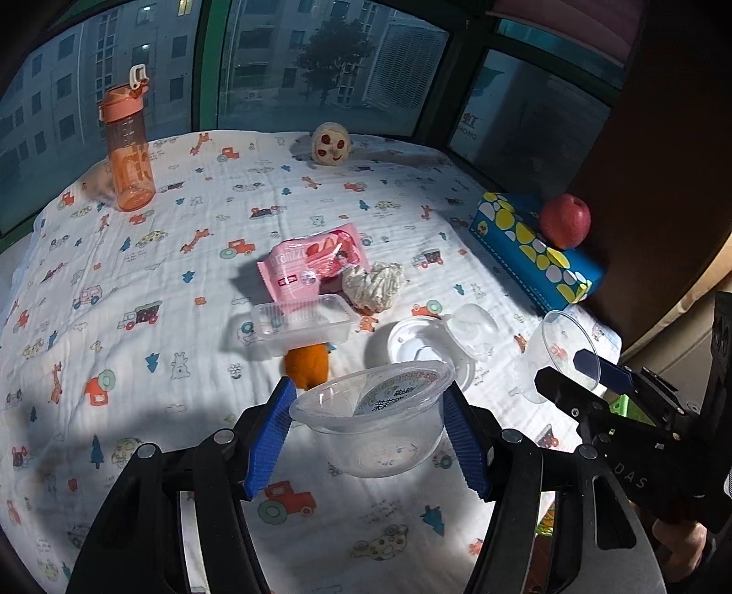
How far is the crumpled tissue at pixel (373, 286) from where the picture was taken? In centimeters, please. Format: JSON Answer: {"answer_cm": 26.7}
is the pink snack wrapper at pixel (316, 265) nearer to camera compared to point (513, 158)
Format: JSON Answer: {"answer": true}
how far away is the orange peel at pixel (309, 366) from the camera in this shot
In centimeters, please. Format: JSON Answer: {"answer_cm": 23.0}
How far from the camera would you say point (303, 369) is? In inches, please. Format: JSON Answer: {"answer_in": 9.0}
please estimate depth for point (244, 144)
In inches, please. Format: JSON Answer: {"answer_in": 17.7}
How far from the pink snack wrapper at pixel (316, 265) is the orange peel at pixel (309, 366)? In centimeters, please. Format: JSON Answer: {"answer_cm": 11.7}
